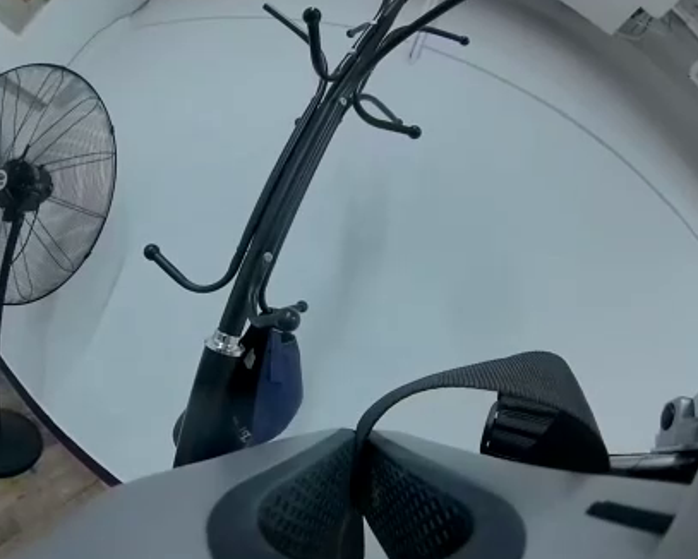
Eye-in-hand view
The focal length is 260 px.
<question>Are the camera and the blue bag more than 60 centimetres apart? Write 1 for yes and 0 for no.</question>
<answer>0</answer>
<question>How far is the spot at column 496, row 350 located from the spot at column 441, row 342? [centimeters] Digits only.</question>
<answer>20.4</answer>
